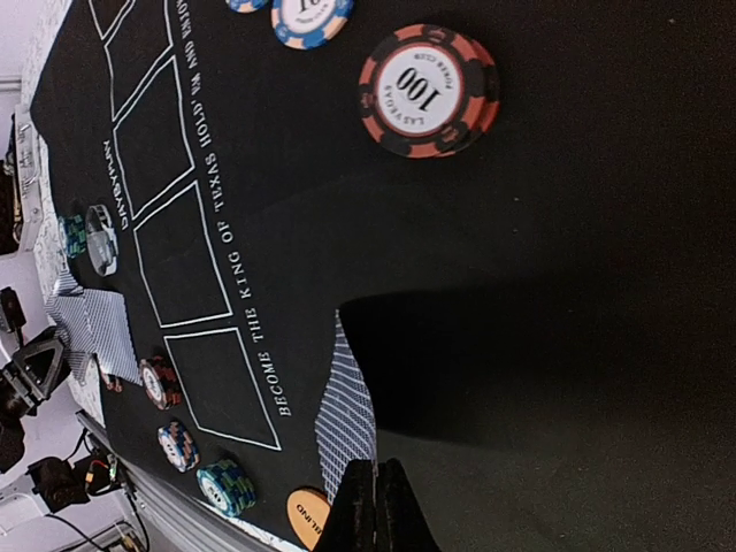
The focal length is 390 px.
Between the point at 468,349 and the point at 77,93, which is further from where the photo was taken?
the point at 77,93

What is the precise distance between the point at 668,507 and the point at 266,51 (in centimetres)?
22.1

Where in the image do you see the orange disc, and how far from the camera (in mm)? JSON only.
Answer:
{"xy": [301, 515], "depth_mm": 190}

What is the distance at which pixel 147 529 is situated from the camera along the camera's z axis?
534 millimetres

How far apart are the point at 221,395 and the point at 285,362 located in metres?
0.073

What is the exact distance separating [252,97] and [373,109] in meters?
0.068

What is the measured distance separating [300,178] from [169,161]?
0.336ft

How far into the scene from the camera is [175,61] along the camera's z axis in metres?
0.174

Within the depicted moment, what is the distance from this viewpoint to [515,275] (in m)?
0.106

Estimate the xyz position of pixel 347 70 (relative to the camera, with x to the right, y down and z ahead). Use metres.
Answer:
(-0.008, -0.069, 0.121)

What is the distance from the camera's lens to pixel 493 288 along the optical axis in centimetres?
11.1

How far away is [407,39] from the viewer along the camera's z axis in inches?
3.87

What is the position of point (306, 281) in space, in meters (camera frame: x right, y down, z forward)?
(-0.025, 0.003, 0.152)

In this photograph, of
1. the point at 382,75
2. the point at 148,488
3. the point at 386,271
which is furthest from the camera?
the point at 148,488

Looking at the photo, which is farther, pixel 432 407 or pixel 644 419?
pixel 432 407

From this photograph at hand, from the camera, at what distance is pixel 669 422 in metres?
0.085

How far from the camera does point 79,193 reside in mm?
301

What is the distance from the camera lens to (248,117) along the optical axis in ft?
0.495
